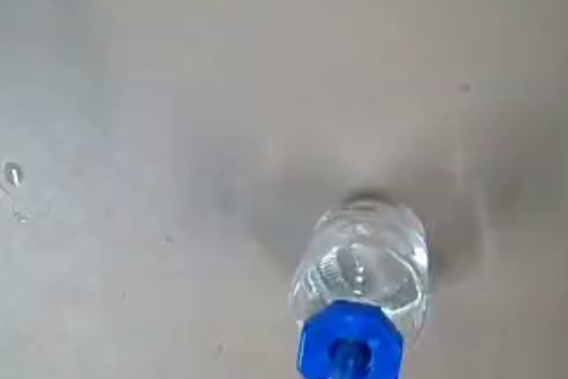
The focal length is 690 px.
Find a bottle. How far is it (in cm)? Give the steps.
Position in the image: (362, 277)
Edges: (297, 272), (422, 321)
Size in pixels = √((422 - 297)² + (321 - 272)²) = 134 px
Actual size ≈ 5.2 cm
Depth = focal length × actual size / size in pixels = 690 × 5.2 / 134 = 26.8 cm
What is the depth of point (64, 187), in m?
0.329
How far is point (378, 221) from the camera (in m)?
0.291
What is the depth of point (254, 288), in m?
0.335
